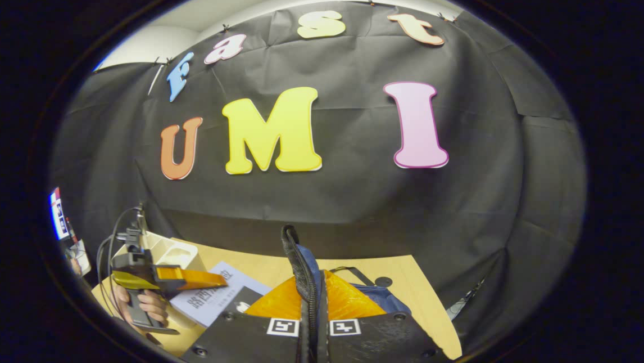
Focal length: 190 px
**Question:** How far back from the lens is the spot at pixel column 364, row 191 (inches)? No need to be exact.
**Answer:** 22 in.

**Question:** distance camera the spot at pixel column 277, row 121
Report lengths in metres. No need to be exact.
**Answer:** 0.57 m from the camera.

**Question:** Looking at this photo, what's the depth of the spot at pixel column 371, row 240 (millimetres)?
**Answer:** 599 mm from the camera.

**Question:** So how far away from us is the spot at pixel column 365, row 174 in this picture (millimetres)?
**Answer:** About 554 mm.

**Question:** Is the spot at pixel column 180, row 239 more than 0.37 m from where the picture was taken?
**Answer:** Yep.

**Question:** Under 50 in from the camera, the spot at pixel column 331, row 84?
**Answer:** Yep.

